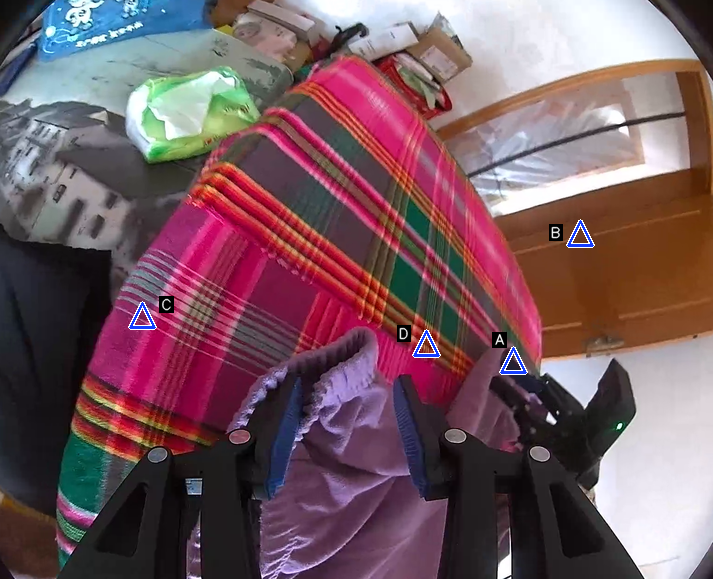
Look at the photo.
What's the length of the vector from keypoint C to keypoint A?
33.8 cm
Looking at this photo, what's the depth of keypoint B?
Keypoint B sits about 118.0 cm away.
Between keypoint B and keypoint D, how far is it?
Best guess: 153.5 cm.
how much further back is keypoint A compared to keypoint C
Roughly 18.4 cm.
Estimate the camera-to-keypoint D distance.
Roughly 24.2 cm.
